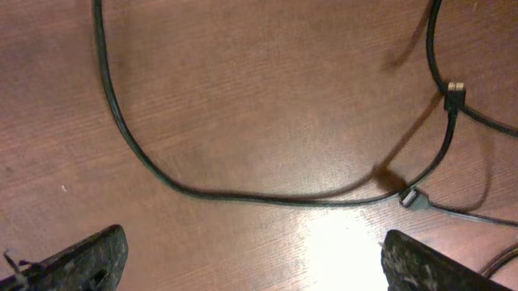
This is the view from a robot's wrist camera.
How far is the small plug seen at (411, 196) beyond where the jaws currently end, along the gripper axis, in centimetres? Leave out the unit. 13.5
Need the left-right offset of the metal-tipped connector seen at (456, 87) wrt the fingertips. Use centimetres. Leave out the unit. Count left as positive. -18.7
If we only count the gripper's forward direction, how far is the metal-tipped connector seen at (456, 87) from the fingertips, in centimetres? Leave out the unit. 17.5
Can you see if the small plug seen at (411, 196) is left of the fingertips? no
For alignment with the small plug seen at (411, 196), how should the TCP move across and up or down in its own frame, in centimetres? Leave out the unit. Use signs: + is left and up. (-14.7, -7.7)
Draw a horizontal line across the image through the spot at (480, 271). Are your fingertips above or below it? above
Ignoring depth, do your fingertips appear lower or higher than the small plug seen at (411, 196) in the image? lower
